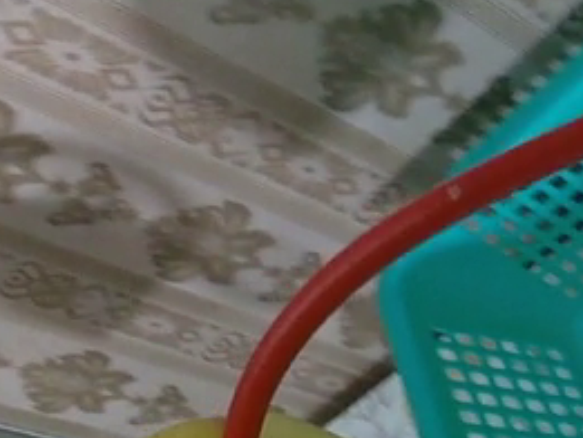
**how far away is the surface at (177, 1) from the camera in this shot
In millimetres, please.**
354 mm

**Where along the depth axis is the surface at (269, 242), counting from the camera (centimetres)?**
47.3 cm

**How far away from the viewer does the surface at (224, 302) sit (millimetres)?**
504 mm

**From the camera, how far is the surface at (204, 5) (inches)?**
14.1 in

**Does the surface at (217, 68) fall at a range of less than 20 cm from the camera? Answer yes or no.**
No

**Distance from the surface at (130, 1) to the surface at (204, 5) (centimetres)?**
3.1 cm

